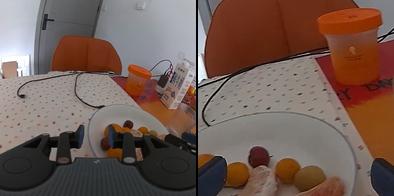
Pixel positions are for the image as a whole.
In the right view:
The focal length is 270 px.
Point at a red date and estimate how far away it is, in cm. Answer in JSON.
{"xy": [258, 155], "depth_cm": 26.3}
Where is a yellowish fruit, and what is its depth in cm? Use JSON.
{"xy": [309, 177], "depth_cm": 21.8}
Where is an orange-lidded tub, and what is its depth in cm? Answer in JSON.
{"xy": [351, 46], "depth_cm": 38.9}
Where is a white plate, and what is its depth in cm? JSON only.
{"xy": [308, 136], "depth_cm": 27.1}
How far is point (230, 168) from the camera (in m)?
0.25
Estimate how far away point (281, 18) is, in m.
0.79
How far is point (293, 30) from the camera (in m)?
0.79
